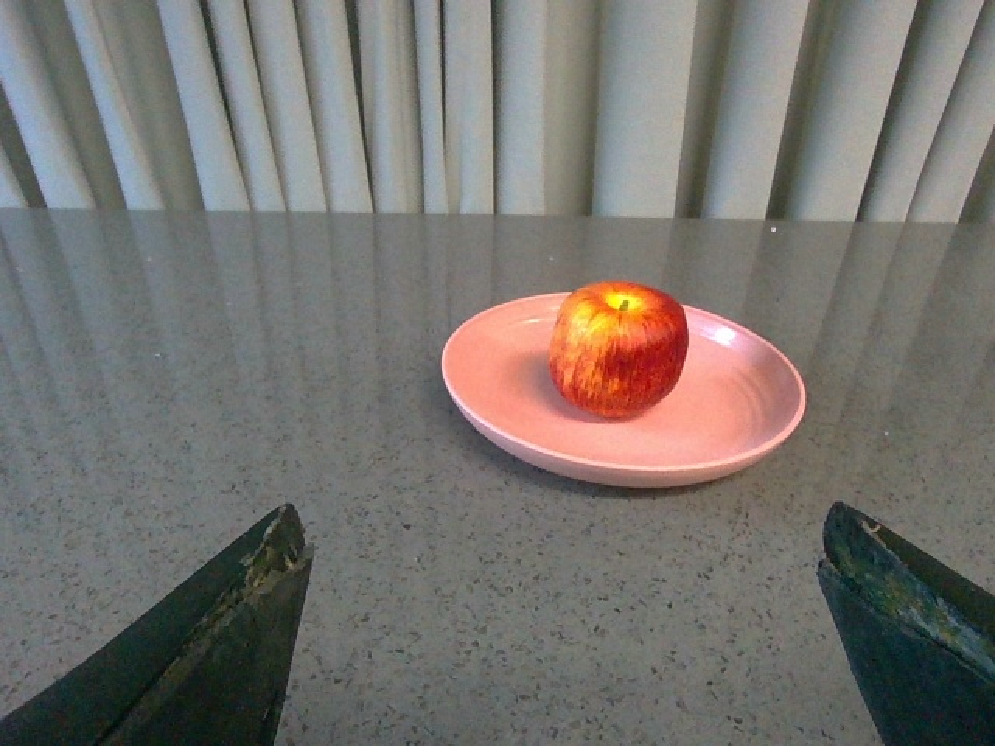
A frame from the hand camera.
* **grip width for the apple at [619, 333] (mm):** 67
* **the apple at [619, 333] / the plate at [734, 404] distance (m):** 0.096
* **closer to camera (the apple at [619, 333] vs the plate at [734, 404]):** apple
